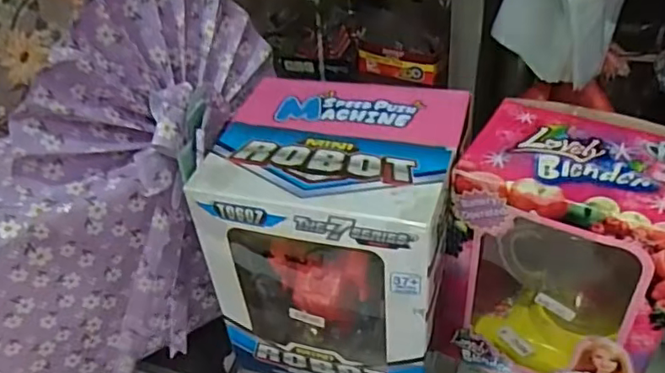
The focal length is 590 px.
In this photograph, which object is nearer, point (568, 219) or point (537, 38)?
point (568, 219)

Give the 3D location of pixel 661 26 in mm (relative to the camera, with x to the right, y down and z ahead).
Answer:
(519, -251, 950)

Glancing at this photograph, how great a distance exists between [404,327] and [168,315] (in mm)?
158

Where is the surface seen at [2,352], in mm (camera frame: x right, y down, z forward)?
(-177, 89, 312)

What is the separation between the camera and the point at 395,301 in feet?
0.926

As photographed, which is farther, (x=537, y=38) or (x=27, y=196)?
(x=537, y=38)

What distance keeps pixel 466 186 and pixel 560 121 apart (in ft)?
0.221

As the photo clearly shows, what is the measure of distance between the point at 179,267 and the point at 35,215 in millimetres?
87

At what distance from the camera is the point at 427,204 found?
26.1cm

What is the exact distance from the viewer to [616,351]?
286 mm

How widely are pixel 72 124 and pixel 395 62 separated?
827 millimetres

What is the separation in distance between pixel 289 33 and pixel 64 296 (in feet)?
3.183

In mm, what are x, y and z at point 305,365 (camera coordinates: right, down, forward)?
(-16, 105, 340)

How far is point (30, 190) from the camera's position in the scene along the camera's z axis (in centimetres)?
30.3

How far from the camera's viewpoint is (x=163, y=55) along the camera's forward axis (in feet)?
1.076

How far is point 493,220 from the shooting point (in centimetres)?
28.4

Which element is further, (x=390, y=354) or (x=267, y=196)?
(x=390, y=354)

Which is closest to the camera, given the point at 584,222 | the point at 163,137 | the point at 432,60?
the point at 584,222

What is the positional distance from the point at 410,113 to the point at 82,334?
0.744ft

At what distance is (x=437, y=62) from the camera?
105.0cm

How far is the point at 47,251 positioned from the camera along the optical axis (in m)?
0.301

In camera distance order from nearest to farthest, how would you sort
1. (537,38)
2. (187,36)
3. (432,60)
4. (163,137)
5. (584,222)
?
(584,222), (163,137), (187,36), (537,38), (432,60)

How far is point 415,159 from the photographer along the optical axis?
0.942 ft
